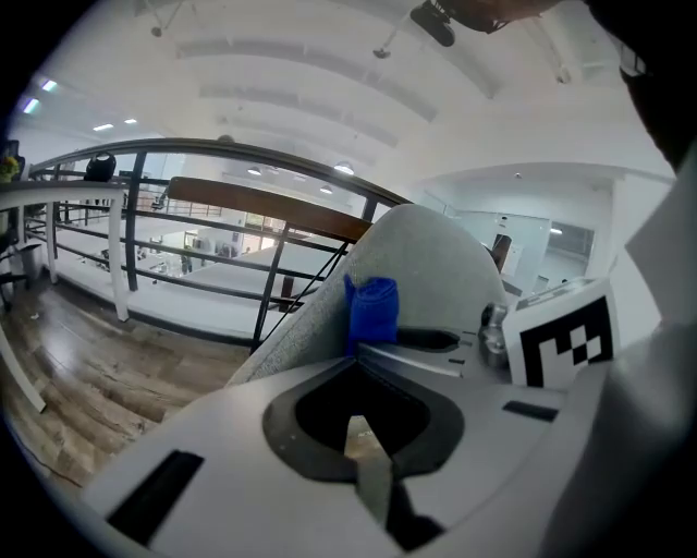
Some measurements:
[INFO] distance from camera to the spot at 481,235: 3.29 m
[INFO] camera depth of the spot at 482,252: 0.25 m
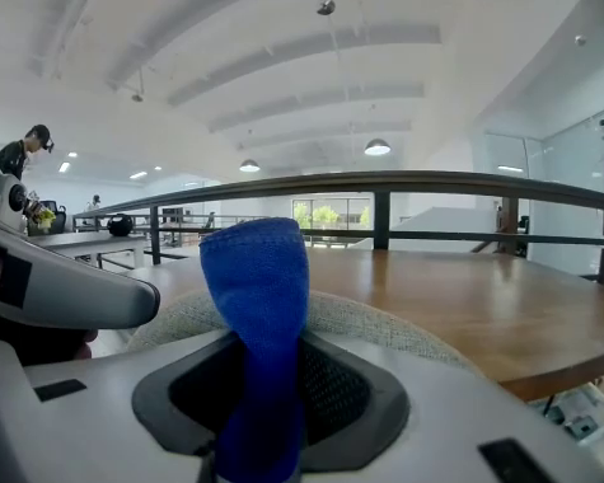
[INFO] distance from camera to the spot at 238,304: 0.09 m
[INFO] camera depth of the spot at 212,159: 5.38 m
